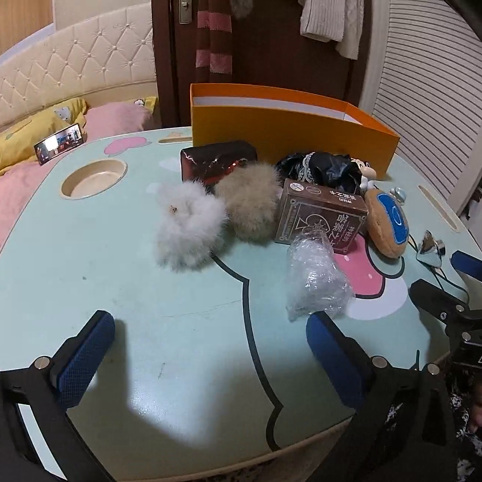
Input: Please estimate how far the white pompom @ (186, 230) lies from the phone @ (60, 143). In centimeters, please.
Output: 64.1 cm.
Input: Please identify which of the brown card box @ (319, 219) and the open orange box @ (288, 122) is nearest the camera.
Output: The brown card box.
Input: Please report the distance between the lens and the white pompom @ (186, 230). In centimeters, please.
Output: 12.7 cm.
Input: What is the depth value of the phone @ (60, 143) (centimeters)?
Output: 50.9 cm.
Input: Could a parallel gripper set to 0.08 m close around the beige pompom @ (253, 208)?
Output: Yes.
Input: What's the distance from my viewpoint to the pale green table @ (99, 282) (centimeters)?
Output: 13.2 cm.
